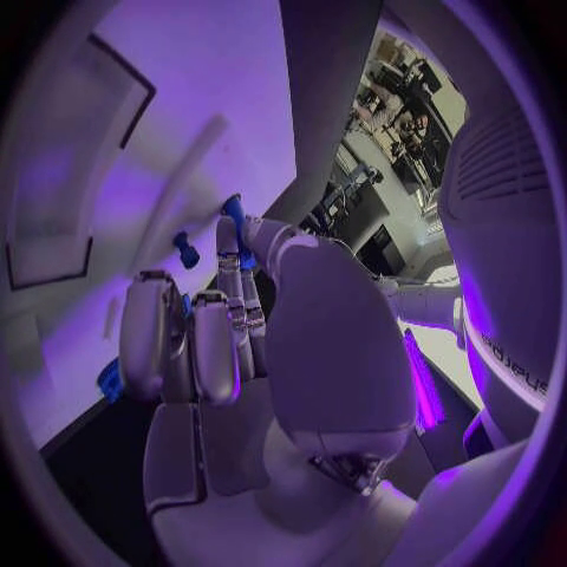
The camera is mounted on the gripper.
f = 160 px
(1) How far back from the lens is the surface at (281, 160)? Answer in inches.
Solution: 6.1 inches
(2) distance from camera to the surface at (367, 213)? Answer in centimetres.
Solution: 125.4 centimetres
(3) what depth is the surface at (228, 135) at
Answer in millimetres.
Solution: 80 millimetres
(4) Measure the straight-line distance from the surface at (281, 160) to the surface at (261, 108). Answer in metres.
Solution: 0.074 metres
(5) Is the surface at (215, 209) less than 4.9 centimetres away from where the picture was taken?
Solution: no
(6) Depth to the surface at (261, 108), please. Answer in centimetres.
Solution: 8.2 centimetres
